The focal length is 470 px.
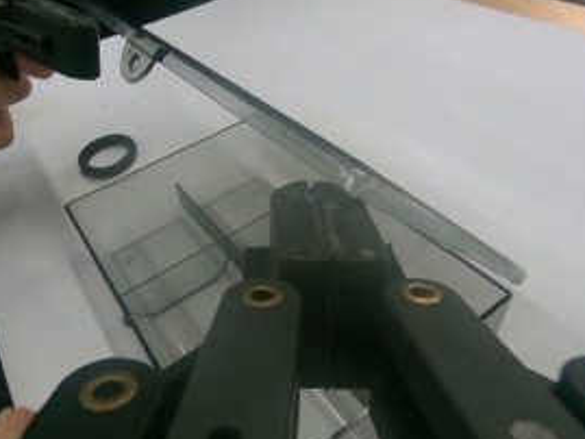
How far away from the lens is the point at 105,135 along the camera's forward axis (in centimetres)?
37.6

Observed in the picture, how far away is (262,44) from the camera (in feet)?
1.53

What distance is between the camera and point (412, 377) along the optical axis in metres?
0.06

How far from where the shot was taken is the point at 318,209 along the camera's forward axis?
10.0cm

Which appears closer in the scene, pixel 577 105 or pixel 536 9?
pixel 577 105

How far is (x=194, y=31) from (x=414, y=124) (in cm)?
28.8

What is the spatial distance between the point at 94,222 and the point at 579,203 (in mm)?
273

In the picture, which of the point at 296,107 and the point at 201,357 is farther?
the point at 296,107

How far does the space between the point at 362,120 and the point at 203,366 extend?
312mm

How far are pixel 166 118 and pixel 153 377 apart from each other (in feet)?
1.15

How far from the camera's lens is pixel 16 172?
352mm

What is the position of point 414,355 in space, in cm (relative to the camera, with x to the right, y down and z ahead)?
(1.6, 1.8, 6.4)

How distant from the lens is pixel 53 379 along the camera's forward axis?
21.9 centimetres

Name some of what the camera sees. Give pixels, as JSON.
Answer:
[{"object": "small black ring", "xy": [107, 155]}]

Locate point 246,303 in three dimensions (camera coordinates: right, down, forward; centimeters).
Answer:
(-0.7, 1.3, 7.4)

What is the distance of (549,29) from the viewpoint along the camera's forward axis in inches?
16.78

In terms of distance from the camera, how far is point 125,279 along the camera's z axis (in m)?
0.25

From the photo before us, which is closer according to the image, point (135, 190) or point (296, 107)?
point (135, 190)
